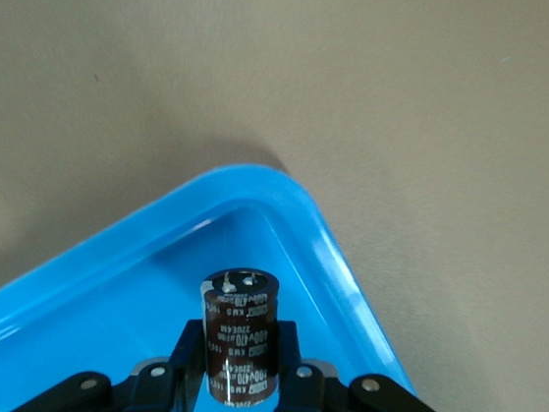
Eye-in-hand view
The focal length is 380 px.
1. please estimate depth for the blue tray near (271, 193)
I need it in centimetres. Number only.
16.1
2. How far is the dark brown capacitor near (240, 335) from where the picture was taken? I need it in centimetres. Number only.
13.8
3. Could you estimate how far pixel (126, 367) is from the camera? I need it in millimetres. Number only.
208
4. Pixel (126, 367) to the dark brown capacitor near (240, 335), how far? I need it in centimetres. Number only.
10.9
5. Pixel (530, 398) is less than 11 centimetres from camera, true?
no
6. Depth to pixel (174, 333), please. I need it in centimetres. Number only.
20.5
